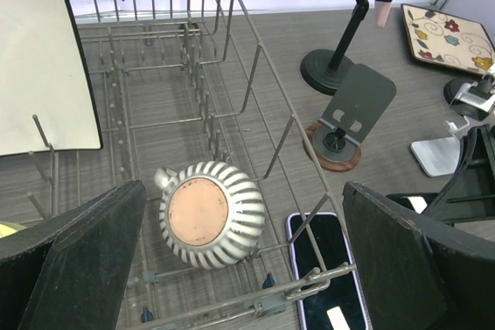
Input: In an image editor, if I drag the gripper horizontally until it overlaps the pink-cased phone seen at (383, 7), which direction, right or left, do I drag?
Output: right
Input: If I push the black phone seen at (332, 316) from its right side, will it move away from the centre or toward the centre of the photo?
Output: toward the centre
